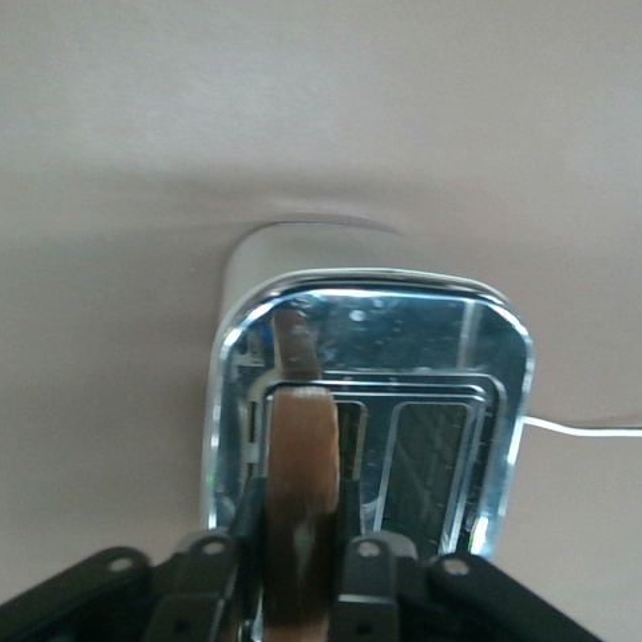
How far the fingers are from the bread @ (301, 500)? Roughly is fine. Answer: 3cm
